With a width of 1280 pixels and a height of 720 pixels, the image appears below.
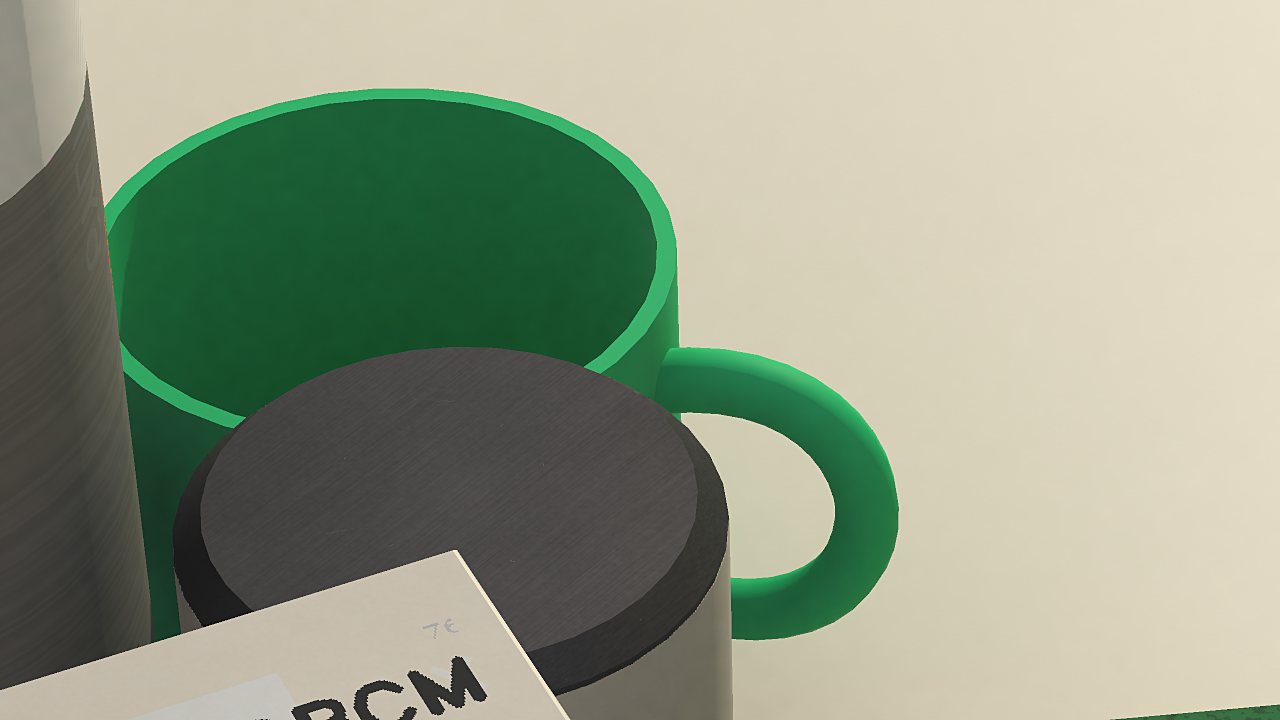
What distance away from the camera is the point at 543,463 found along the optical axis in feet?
2.047

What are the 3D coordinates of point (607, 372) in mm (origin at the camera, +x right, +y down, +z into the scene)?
(-5, 2, 694)

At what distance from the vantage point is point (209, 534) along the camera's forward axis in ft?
2.014

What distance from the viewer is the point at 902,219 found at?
852 mm

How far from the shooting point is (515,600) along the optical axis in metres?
0.602

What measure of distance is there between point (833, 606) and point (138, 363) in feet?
0.378

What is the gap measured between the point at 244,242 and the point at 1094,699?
0.511 feet

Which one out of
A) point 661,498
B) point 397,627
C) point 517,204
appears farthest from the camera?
point 517,204

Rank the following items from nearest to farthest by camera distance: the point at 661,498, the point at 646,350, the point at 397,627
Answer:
1. the point at 397,627
2. the point at 661,498
3. the point at 646,350

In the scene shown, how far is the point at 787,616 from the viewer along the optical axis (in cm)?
73.0

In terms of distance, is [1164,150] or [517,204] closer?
[517,204]

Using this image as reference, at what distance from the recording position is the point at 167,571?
71.4cm

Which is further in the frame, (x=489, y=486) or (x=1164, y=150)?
(x=1164, y=150)

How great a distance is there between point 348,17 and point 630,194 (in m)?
0.190

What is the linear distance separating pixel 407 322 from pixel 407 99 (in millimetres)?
45

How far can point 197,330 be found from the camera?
2.494ft

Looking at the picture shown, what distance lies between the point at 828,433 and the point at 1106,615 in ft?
0.266

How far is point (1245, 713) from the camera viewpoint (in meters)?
0.696

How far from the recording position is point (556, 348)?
2.531ft

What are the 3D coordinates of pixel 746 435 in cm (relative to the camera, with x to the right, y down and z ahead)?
(1.8, 1.3, 80.3)

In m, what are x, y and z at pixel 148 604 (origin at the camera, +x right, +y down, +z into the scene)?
(-0.071, 0.035, 0.675)

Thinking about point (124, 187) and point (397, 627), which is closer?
point (397, 627)
